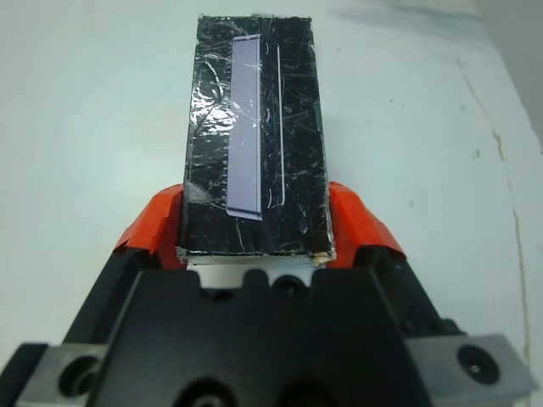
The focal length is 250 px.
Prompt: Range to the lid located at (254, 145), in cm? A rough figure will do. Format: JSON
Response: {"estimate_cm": 11}

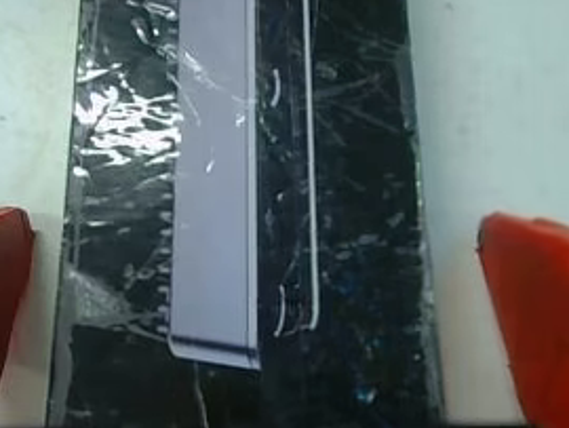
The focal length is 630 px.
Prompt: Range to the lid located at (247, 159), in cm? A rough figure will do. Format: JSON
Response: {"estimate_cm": 10}

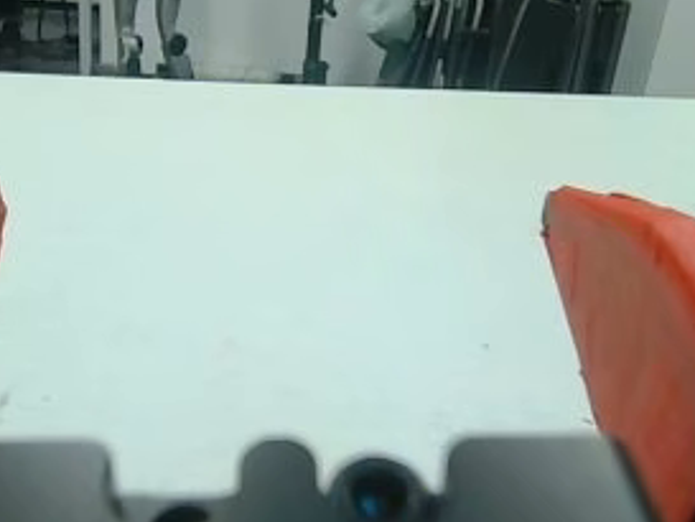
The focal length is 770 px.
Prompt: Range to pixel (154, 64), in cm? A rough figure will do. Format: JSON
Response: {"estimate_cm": 249}

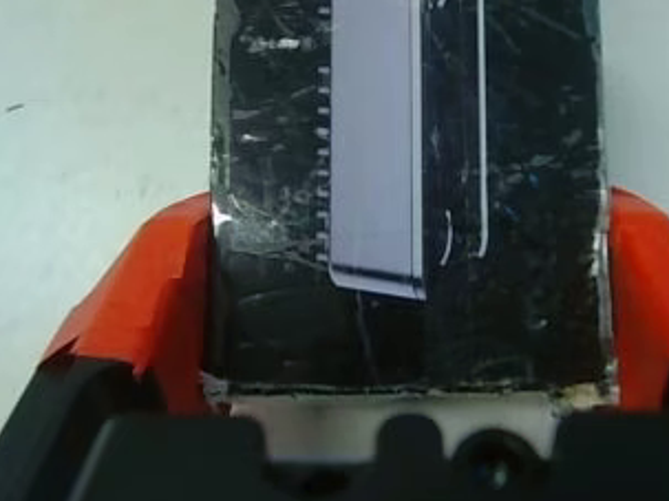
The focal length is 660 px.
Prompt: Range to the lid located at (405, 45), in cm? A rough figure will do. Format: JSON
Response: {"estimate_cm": 11}

